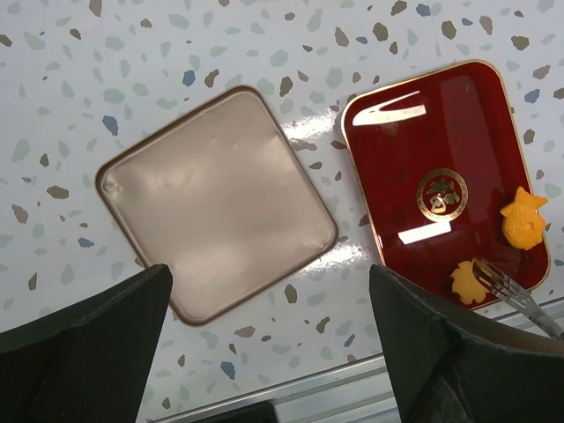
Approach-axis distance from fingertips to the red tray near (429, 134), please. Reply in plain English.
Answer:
In the gripper's forward direction, the gap from the tips to the red tray near (429, 134) measures 21.2 cm.
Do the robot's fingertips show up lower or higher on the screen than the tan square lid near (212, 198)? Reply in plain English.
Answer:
The robot's fingertips are lower in the camera image.
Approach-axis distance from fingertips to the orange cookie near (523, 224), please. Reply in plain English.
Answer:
In the gripper's forward direction, the gap from the tips to the orange cookie near (523, 224) measures 13.5 cm.
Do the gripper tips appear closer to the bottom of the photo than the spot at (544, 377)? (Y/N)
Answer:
N.
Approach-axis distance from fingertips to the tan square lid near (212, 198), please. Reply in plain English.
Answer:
In the gripper's forward direction, the gap from the tips to the tan square lid near (212, 198) measures 15.9 cm.
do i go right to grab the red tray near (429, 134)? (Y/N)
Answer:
Y
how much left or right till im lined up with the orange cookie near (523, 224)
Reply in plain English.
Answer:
Lining my fingers up with the orange cookie near (523, 224) takes a sideways move of 24.4 cm to the right.
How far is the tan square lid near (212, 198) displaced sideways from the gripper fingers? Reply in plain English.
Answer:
The sideways correction needed to align the end effector with the tan square lid near (212, 198) is 6.5 cm to the left.
